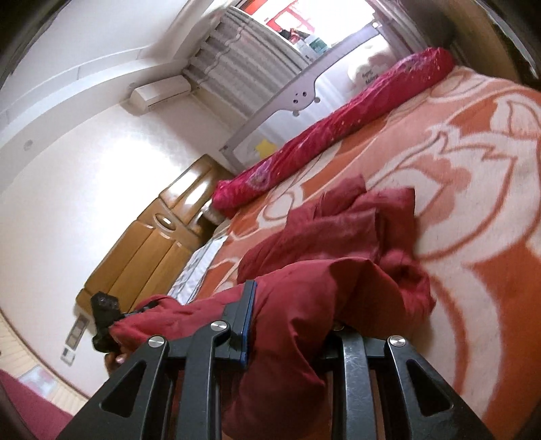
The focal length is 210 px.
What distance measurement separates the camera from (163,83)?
161.5 cm

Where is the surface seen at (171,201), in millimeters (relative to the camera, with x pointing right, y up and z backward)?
(-826, 250, -1519)

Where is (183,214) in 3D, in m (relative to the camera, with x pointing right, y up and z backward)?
(-0.717, 0.144, -1.532)

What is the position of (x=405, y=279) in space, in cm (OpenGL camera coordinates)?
(16.6, -5.9, -22.3)

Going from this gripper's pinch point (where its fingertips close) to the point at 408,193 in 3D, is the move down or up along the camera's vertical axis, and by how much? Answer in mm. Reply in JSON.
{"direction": "up", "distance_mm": 103}

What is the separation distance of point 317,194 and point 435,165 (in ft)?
1.381

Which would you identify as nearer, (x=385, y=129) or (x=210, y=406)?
(x=210, y=406)

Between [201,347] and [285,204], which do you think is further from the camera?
[285,204]

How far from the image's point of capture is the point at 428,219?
0.942 ft

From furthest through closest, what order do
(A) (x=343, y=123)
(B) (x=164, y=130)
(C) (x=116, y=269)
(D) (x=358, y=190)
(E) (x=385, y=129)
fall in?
(B) (x=164, y=130)
(C) (x=116, y=269)
(A) (x=343, y=123)
(E) (x=385, y=129)
(D) (x=358, y=190)

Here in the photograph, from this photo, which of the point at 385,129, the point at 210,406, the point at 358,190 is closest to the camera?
the point at 210,406

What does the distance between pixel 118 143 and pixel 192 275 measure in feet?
4.653

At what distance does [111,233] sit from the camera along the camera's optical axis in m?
1.132

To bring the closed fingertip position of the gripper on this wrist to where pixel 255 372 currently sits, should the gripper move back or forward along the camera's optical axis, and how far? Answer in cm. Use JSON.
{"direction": "back", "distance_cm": 5.7}

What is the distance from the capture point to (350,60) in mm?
1003

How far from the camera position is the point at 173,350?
68mm

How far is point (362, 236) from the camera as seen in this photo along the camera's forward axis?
0.293 m

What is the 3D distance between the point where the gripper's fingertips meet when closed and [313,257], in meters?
0.224

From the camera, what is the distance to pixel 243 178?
1385 mm

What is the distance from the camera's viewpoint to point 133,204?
1311mm

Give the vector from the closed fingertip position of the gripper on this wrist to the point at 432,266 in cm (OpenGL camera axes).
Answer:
(22.3, -1.2, -10.2)

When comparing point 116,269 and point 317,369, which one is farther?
point 116,269

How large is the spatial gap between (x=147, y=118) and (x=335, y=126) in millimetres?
1857

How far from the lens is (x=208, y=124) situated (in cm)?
215.0

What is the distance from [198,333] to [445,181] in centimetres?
44.6

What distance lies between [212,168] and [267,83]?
1142mm
